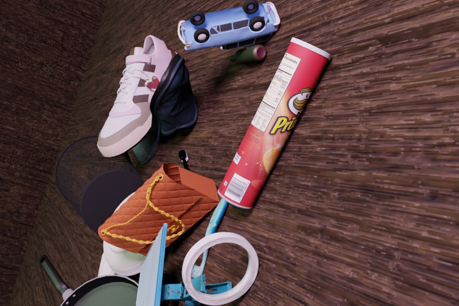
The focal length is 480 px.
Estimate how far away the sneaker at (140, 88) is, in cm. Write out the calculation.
Edges: (154, 36), (112, 157)
Actual size parallel to the image plane ≈ 27.2 cm
Size in the image = √((154 - 112)² + (157 - 36)²) = 128 px
Depth = focal length · actual size / size in the image = 480 · 27.2 / 128 = 102.0 cm
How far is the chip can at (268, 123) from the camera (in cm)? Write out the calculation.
Edges: (313, 45), (233, 205)
Actual size parallel to the image plane ≈ 22.6 cm
Size in the image = √((313 - 233)² + (205 - 45)²) = 179 px
Depth = focal length · actual size / size in the image = 480 · 22.6 / 179 = 60.6 cm
